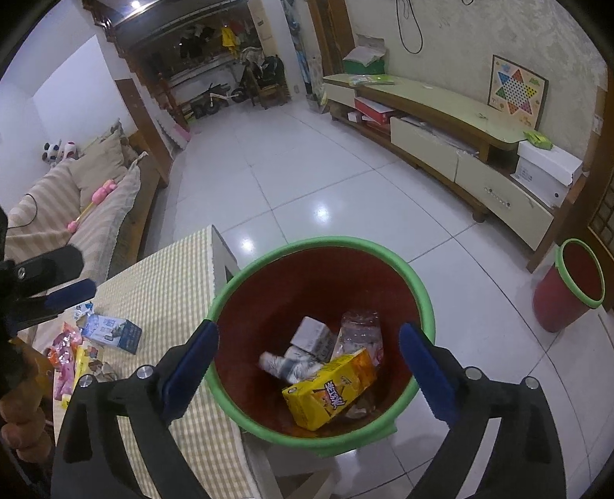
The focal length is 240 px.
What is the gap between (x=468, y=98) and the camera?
0.84 m

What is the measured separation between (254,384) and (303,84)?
3.28 meters

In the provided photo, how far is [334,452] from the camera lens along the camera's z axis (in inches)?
6.11

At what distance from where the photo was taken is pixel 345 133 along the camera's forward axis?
1.61 metres

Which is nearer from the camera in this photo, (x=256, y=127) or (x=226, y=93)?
(x=256, y=127)

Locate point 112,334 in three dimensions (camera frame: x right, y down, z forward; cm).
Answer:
(-30.5, 12.8, 26.2)

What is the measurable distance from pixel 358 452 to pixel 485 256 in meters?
0.81

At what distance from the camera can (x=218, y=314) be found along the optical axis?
26.2cm

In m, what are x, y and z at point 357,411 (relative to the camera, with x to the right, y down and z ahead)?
(0.068, 0.220, 0.265)

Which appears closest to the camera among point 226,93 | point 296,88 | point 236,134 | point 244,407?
point 244,407

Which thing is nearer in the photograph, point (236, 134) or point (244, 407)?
point (244, 407)

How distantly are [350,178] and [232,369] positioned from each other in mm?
1144

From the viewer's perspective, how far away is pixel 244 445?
0.18 meters

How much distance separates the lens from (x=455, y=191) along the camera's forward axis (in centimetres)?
91.3

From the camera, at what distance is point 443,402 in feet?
0.19

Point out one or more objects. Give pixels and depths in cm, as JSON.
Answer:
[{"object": "yellow carton", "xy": [328, 390], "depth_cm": 25.0}, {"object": "red bin", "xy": [319, 265], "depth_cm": 32.5}, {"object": "blue carton", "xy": [113, 333], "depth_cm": 26.3}, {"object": "checked table", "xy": [168, 284], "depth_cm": 35.7}]

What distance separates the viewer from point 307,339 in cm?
31.2

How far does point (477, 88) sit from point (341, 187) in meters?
0.97
